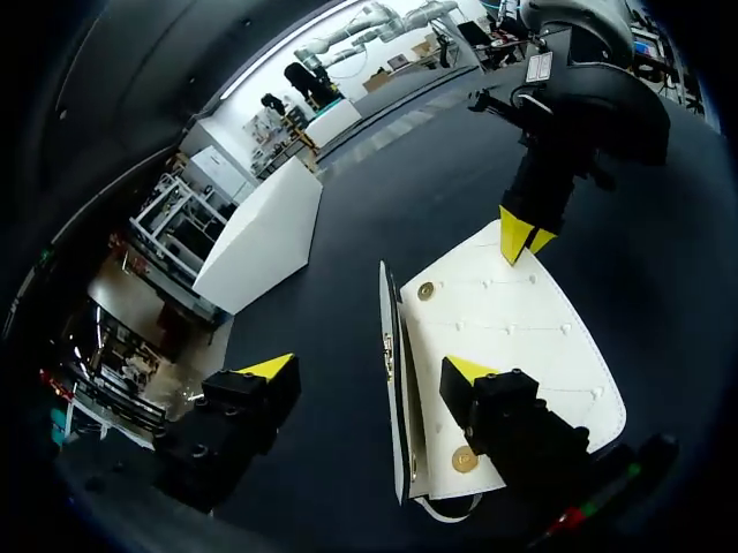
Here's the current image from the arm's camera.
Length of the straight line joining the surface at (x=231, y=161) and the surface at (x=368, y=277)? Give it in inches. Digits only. 199.8
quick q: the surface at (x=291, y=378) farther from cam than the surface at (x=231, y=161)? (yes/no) no
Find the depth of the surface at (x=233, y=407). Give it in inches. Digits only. 2.5
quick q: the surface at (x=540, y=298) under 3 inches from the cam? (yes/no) no
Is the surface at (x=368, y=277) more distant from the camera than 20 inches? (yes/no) no
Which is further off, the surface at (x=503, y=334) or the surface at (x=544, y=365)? surface at (x=503, y=334)
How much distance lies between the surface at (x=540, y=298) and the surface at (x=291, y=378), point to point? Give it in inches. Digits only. 6.5
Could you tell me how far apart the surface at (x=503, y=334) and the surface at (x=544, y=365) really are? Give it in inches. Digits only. 1.5
